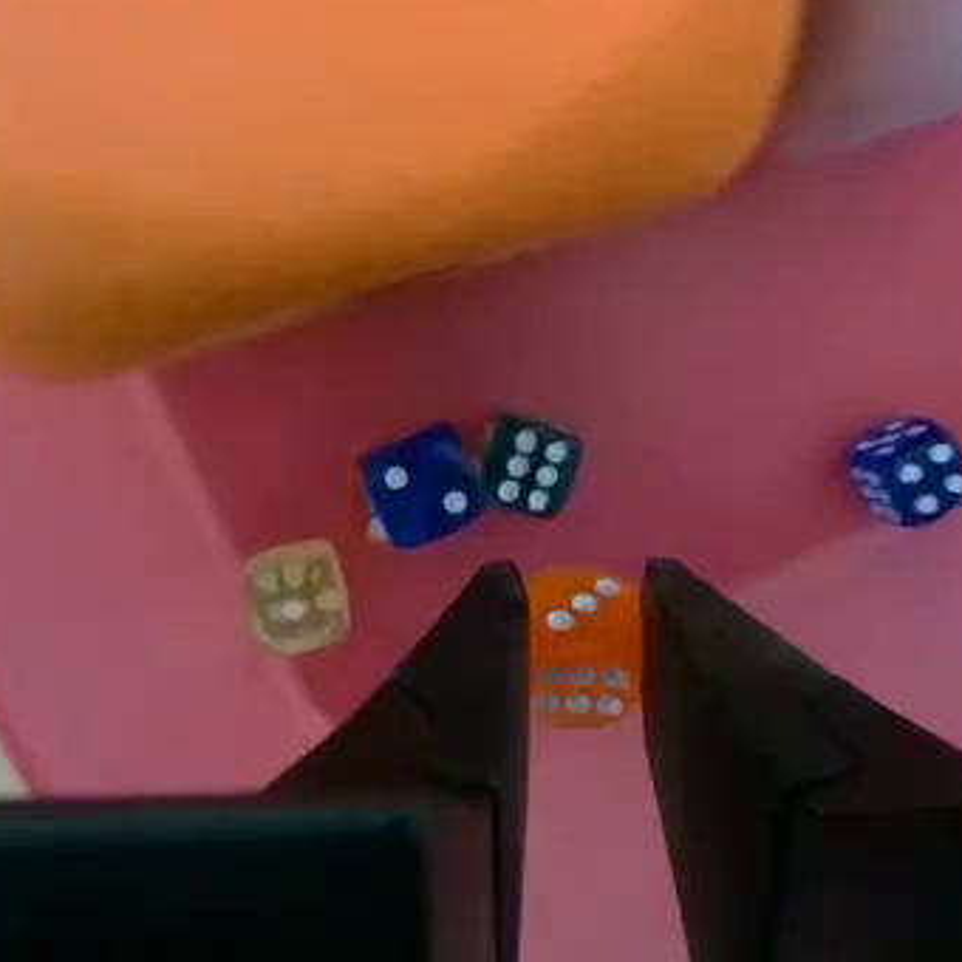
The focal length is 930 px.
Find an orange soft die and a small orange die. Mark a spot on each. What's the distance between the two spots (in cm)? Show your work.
Orange soft die: at (131, 145), depth ~ 5.7 cm
Small orange die: at (584, 604), depth ~ 10.3 cm
Gap across the image ~ 4.9 cm
Depth gap = 10.3 - 5.7 = 4.6 cm
Distance = sqrt(gap across the image**2 + depth gap**2) = sqrt(4.9**2 + 4.6**2) = 6.7 cm
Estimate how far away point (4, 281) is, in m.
0.064
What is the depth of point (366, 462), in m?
0.123
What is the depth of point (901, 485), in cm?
14.8
